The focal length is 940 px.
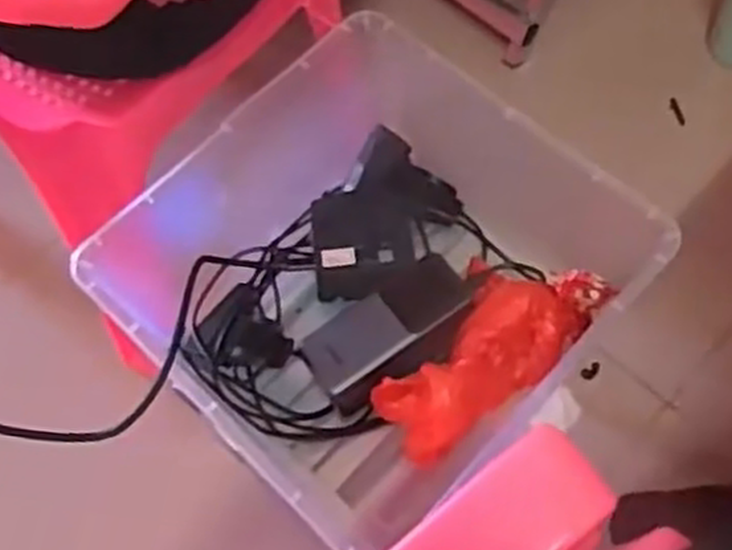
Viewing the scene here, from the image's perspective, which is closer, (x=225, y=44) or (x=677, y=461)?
(x=225, y=44)

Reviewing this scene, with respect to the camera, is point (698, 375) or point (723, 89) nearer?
point (698, 375)

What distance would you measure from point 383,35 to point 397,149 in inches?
3.81

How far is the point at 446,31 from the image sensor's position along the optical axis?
1130 millimetres

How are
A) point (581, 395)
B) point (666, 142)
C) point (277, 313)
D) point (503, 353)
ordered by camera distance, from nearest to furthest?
point (503, 353)
point (277, 313)
point (581, 395)
point (666, 142)

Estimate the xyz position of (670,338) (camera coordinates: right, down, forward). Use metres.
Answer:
(0.314, 0.065, 0.972)

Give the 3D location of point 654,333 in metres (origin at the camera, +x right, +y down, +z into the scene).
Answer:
(0.297, 0.060, 0.968)

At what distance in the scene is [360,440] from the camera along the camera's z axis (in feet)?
2.396

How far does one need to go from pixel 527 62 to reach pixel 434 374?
598 millimetres

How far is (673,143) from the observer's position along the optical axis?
1079mm

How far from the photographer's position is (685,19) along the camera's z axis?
1172 millimetres

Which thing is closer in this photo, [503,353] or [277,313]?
[503,353]

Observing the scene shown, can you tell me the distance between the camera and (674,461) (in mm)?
959

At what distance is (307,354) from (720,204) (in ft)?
1.738

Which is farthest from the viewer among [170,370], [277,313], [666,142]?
[666,142]

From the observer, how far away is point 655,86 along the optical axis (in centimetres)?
112.6

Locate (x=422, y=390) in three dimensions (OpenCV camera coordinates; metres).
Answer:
(0.040, 0.081, 0.668)

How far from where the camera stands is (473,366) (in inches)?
27.36

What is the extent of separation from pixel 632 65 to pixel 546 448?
83.6 cm

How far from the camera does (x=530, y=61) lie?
44.93 inches

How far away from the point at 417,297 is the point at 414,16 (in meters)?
0.531

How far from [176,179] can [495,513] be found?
0.381m

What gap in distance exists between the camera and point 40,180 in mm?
750
